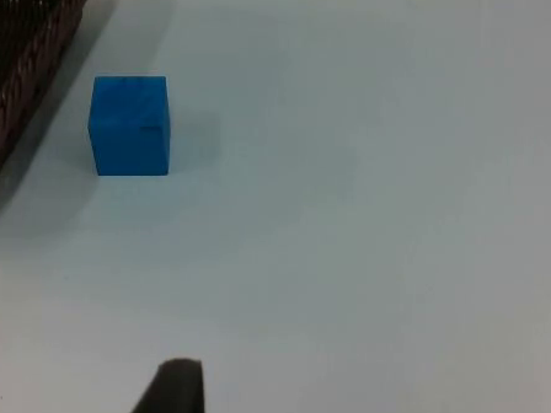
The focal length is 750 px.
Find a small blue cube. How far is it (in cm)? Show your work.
Position in the image: (130, 117)
Endpoints: (129, 78), (129, 175)
Size in pixels = 175 - 78 = 97 px
Physical size ≈ 6.4 cm
Distance = focal length * physical size / size in pixels = 750 * 6.4 / 97 = 49.5 cm
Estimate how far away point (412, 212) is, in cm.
48.6
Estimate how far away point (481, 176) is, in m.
0.51
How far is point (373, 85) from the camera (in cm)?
56.4
